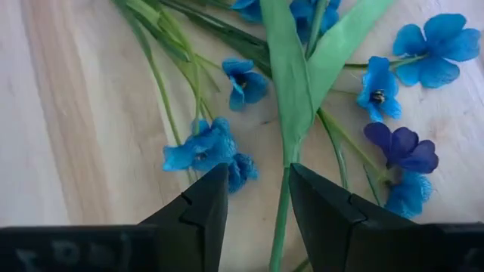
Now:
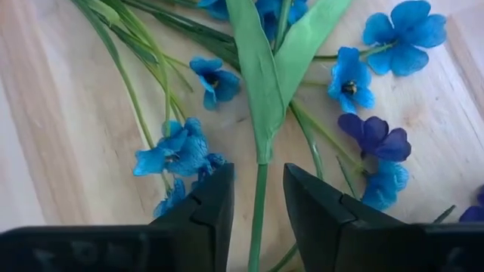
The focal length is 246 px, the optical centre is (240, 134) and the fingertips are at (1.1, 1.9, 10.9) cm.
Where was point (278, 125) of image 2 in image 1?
[307, 130]
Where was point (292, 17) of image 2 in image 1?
[324, 23]
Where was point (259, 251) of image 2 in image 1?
[280, 252]
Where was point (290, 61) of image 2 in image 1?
[321, 67]
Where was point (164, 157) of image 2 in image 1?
[194, 154]
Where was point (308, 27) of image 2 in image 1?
[340, 35]
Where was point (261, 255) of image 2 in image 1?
[282, 257]
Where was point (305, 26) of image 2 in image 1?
[337, 33]
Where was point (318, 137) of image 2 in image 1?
[344, 144]
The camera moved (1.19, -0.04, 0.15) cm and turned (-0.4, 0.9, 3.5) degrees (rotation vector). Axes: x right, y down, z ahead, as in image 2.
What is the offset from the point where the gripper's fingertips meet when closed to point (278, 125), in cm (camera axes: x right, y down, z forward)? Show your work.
In image 1: (307, 130)
Lens distortion: small
With the camera's turn undone = (307, 130) rotated by (0.4, -0.9, -3.5) degrees = (302, 124)
Disparity in x = 302 − 278 = 24 px
Pixels from centre = 302 − 240 = 62 px
Depth = (focal length × move right − pixels from centre × move ahead) ÷ disparity = (246 × 1.19 − 62 × 0.15) ÷ 24 = (292.74 − 9.3) ÷ 24 = 283.44 ÷ 24 = 11.8 cm
Right of the camera = (x − centre x) × depth ÷ focal length = (278 − 240) × 11.8 ÷ 246 = 1.8 cm
Down from the camera = (y − centre y) × depth ÷ focal length = (125 − 134) × 11.8 ÷ 246 = -0.4 cm
Offset = (right, down, depth) − fingertips = (1.8, -0.4, 11.8) − (1.1, 1.9, 10.9) = (0.7, -2.3, 0.9) cm
Between the fingers? no
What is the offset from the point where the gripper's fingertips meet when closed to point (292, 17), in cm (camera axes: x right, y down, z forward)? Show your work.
In image 1: (324, 23)
Lens distortion: small
With the camera's turn undone = (324, 23) rotated by (0.4, -0.9, -3.5) degrees = (313, 17)
Disparity in x = 313 − 292 = 21 px
Pixels from centre = 313 − 240 = 73 px
Depth = (focal length × move right − pixels from centre × move ahead) ÷ disparity = (246 × 1.19 − 73 × 0.15) ÷ 21 = (292.74 − 10.95) ÷ 21 = 281.79 ÷ 21 = 13.4 cm
Right of the camera = (x − centre x) × depth ÷ focal length = (292 − 240) × 13.4 ÷ 246 = 2.8 cm
Down from the camera = (y − centre y) × depth ÷ focal length = (17 − 134) × 13.4 ÷ 246 = -6.4 cm
Offset = (right, down, depth) − fingertips = (2.8, -6.4, 13.4) − (1.1, 1.9, 10.9) = (1.7, -8.3, 2.5) cm
Between the fingers? no
